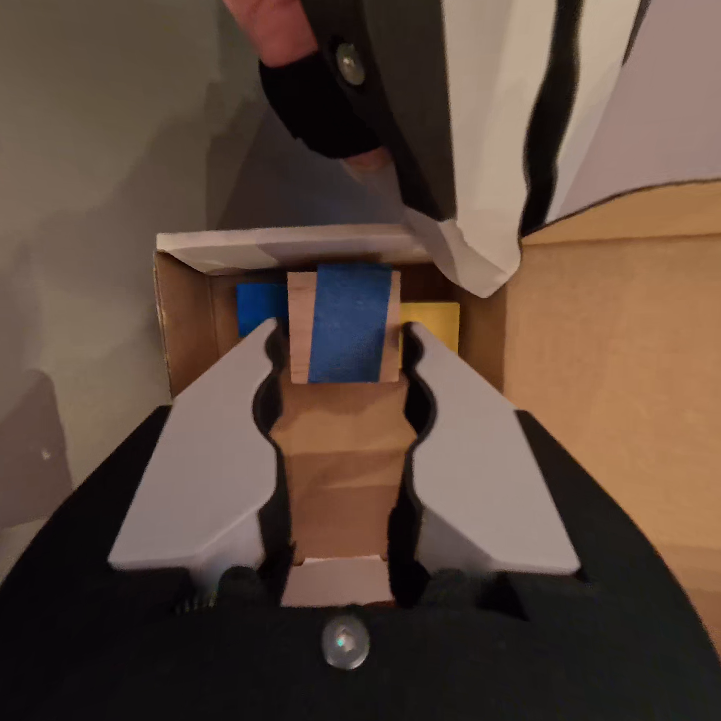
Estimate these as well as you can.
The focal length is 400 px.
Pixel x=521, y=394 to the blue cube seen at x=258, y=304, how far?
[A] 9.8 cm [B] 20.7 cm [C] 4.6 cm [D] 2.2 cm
[A]
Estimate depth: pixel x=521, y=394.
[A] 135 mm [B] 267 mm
[A]
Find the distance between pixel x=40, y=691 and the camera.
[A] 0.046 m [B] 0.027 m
[A]
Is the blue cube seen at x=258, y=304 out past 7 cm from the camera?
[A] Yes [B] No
[A]
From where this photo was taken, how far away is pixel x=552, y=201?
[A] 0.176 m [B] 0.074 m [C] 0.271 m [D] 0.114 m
[D]
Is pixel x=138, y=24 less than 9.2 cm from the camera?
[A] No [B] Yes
[A]
